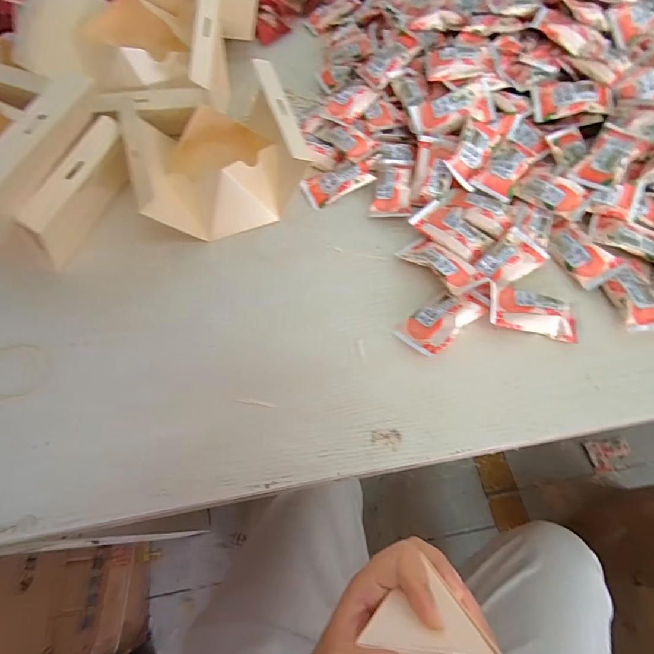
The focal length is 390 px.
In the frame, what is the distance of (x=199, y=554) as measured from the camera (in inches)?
35.13

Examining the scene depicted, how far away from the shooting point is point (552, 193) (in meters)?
0.353

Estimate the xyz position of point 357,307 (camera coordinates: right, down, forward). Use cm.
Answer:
(2.6, -1.7, 33.7)

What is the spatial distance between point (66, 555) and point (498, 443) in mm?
716

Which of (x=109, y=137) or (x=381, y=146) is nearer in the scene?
(x=109, y=137)

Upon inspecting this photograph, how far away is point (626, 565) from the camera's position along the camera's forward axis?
58.5 cm

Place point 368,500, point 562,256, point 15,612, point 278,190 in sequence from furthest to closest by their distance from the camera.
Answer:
point 368,500 > point 15,612 > point 278,190 > point 562,256

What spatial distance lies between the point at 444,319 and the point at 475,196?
0.137 meters

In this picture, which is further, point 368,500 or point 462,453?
point 368,500

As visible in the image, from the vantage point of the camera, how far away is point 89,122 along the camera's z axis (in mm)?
343

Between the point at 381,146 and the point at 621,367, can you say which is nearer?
the point at 621,367

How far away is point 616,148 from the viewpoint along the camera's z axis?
0.351 metres

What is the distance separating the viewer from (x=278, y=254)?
366mm

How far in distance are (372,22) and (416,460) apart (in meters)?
0.530

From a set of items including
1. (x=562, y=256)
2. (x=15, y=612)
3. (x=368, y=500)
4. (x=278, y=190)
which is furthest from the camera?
(x=368, y=500)

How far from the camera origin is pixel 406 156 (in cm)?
40.5

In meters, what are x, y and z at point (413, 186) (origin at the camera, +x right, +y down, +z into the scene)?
(0.086, -0.139, 0.390)

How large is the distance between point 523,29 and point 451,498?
0.852 metres

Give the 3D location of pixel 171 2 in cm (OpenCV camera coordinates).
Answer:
(-17.3, -36.0, 43.7)

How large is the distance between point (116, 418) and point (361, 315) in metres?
0.215

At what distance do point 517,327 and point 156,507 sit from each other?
0.294 m

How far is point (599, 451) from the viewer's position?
936 mm

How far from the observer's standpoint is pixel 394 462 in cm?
27.9
